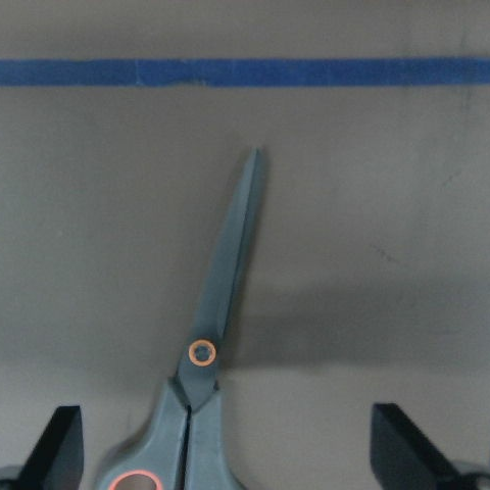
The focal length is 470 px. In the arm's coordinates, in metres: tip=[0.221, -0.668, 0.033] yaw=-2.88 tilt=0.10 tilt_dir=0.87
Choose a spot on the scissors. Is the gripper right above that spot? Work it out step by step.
Scissors: pixel (178, 454)
Going straight down, the gripper lands at: (223, 371)
Offset right in the picture ≈ -0.018 m
Offset up in the picture ≈ -0.032 m
Picture right, in the arm's axes = (cos(yaw), sin(yaw)) = (cos(-2.88), sin(-2.88)) = (-0.966, -0.259)
Picture up, in the arm's axes = (-sin(yaw), cos(yaw)) = (0.259, -0.966)
Move = offset right × picture right + offset up × picture up = -0.018 × (-0.966, -0.259) + (-0.032) × (0.259, -0.966) = (0.009, 0.036) m
Target = tip + move = (0.221, -0.668) + (0.009, 0.036) = (0.230, -0.632) m
Distance to move = √(0.009² + 0.036²) = 0.037 m
Lined up (within 0.02 m)? 0.037 ≥ 0.02, so no
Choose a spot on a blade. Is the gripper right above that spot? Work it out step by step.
Blade: pixel (196, 380)
Going straight down, the gripper lands at: (223, 371)
Offset right in the picture ≈ -0.011 m
Offset up in the picture ≈ -0.001 m
Picture right, in the arm's axes = (cos(yaw), sin(yaw)) = (cos(-2.88), sin(-2.88)) = (-0.966, -0.259)
Picture up, in the arm's axes = (-sin(yaw), cos(yaw)) = (0.259, -0.966)
Move = offset right × picture right + offset up × picture up = -0.011 × (-0.966, -0.259) + (-0.001) × (0.259, -0.966) = (0.010, 0.004) m
Target = tip + move = (0.221, -0.668) + (0.010, 0.004) = (0.231, -0.664) m
Distance to move = √(0.010² + 0.004²) = 0.011 m
Lined up (within 0.02 m)? 0.011 < 0.02, so yes
